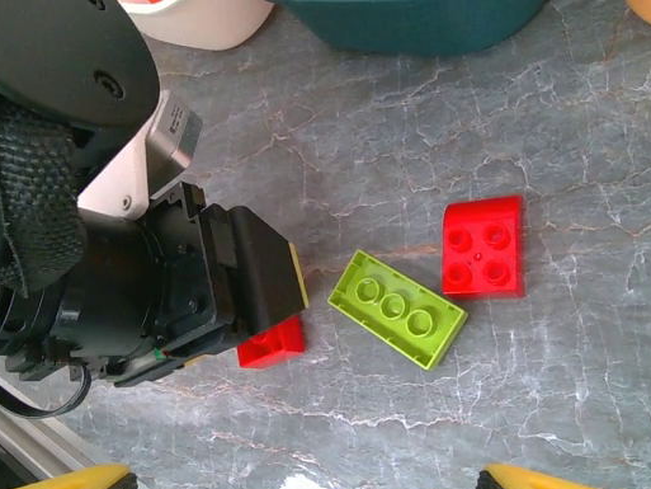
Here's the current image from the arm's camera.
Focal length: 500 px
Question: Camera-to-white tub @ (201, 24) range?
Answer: 31.4 cm

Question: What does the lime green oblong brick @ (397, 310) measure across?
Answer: 3.1 cm

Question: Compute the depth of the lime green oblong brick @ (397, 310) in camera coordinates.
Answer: 24.1 cm

